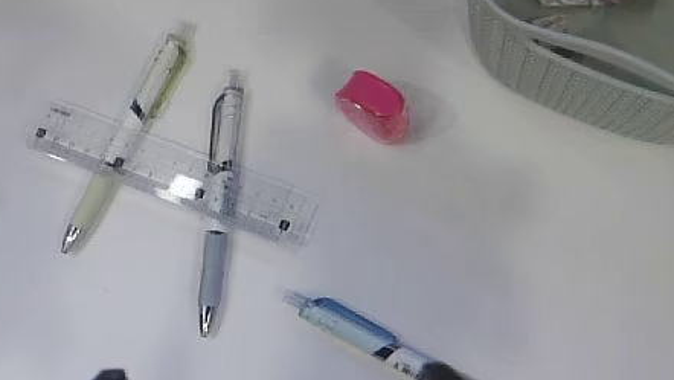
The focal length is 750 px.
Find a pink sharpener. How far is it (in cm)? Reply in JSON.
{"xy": [369, 99], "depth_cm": 37.4}
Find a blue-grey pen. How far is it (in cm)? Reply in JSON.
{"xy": [333, 316], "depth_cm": 37.7}
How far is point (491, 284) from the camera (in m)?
0.38
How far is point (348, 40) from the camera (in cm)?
42.1
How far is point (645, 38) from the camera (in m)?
0.39
